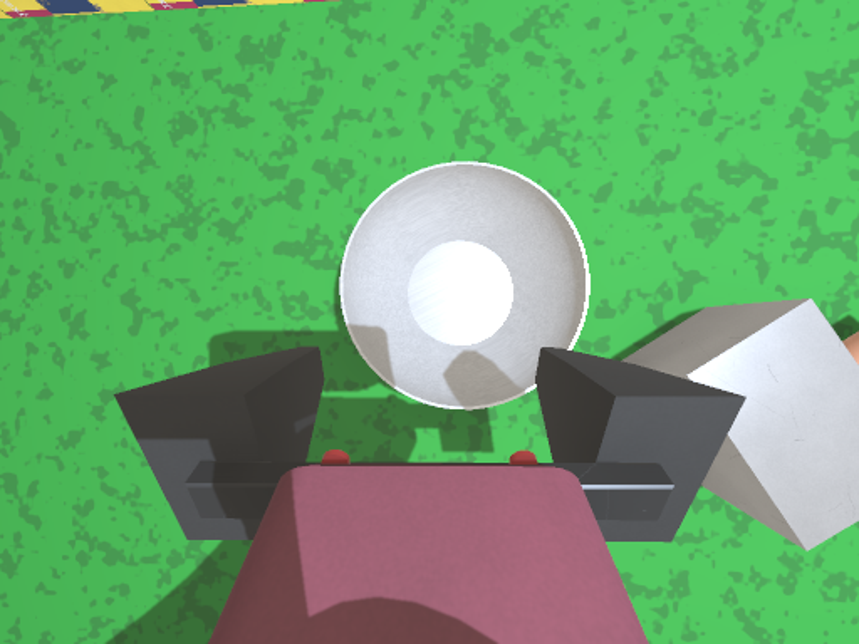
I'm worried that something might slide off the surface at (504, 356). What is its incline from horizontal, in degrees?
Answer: 49
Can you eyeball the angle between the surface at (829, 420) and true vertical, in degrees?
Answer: 90
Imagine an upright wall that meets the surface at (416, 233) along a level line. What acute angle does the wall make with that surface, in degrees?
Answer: 43
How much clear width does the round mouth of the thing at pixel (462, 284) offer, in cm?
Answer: 9.7
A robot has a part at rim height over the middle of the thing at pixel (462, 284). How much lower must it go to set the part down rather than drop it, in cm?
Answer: 3.3
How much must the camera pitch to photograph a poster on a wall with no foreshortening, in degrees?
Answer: 87
